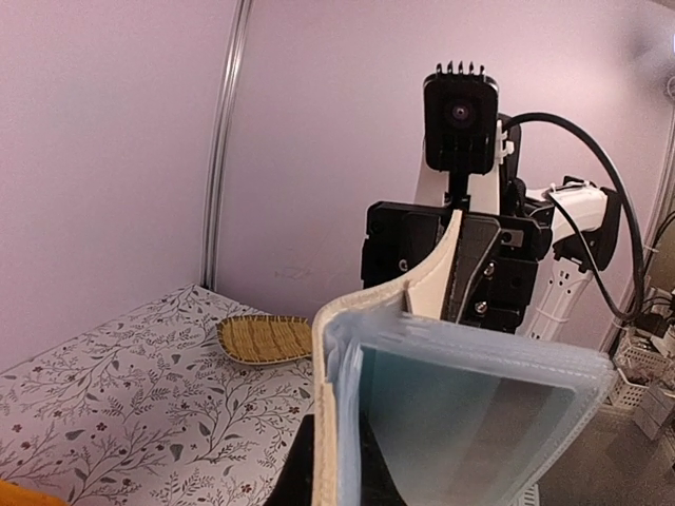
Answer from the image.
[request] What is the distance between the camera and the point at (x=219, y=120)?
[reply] approx. 0.840 m
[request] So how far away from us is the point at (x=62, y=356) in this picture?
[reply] approx. 0.515 m
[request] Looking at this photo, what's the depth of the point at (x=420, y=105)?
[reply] approx. 0.687 m
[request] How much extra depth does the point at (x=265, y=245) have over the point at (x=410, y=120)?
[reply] approx. 0.193 m
